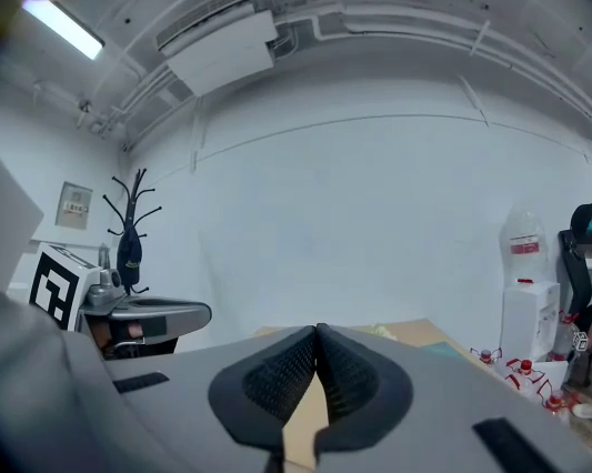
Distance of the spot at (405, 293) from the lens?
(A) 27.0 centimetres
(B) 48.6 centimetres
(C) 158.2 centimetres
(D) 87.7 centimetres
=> D
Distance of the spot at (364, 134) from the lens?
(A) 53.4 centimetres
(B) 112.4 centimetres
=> B
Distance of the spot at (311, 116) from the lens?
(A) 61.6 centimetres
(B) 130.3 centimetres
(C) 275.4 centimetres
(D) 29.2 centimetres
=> B
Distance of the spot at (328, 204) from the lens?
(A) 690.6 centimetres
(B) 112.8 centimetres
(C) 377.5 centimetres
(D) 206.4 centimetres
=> B
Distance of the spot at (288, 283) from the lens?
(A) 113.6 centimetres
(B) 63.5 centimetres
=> A
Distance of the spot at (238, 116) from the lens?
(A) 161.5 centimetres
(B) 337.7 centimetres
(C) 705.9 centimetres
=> A
